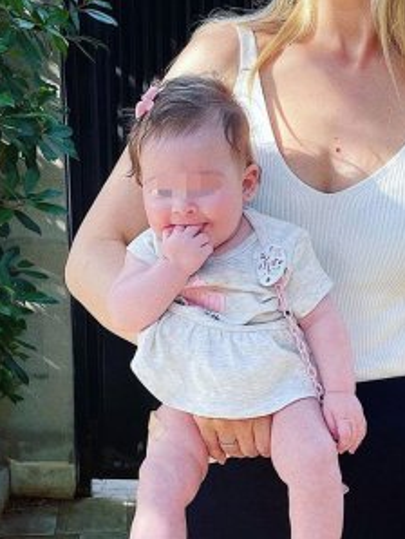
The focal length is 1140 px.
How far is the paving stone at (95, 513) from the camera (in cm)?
425.8
